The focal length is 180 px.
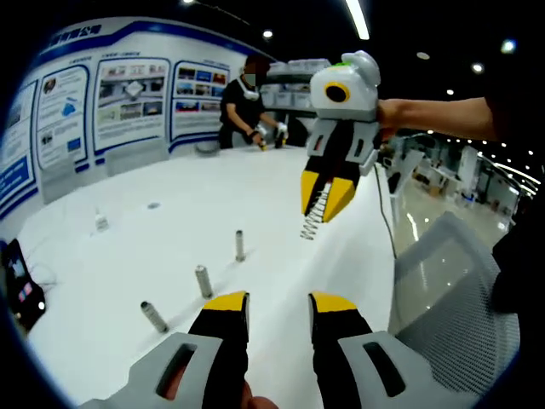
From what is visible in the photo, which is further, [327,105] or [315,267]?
[315,267]

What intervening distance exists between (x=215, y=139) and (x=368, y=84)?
106.77 inches

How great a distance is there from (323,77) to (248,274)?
284 mm

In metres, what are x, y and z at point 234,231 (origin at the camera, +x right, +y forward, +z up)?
(-0.086, 0.373, -0.047)

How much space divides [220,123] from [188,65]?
107.4cm

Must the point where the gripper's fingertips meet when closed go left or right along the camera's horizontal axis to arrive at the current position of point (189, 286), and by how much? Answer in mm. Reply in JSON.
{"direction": "left", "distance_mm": 131}

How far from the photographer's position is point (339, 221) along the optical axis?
17.62 inches

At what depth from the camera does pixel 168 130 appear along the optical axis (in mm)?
1784

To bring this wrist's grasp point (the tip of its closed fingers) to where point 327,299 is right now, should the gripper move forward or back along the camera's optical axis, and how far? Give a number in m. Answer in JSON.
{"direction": "back", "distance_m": 0.027}

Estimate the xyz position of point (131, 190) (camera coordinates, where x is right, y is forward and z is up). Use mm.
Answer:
(-536, 514, 69)

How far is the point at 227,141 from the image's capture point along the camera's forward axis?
55.92 inches

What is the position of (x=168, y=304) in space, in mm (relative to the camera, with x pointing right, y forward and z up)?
(-149, 193, -133)

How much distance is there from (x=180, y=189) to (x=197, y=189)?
6.3 cm

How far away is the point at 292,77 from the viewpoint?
2.07 meters

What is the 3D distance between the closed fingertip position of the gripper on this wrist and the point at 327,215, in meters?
0.09

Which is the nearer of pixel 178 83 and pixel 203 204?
pixel 203 204

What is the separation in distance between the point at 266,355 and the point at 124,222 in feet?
1.42

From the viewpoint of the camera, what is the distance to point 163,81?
55.74 inches

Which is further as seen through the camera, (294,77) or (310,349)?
(294,77)

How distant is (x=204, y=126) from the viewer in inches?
87.80

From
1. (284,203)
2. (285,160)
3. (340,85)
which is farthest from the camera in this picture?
(285,160)

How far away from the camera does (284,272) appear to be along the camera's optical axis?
0.28 metres

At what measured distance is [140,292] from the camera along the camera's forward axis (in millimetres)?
195

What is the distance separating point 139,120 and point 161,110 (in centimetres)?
30.7

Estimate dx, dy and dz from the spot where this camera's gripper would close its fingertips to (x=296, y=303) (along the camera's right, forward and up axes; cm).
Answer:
(2.6, 11.1, -7.4)

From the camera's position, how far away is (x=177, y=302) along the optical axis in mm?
200

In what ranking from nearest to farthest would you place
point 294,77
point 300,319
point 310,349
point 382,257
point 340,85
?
1. point 340,85
2. point 310,349
3. point 300,319
4. point 382,257
5. point 294,77
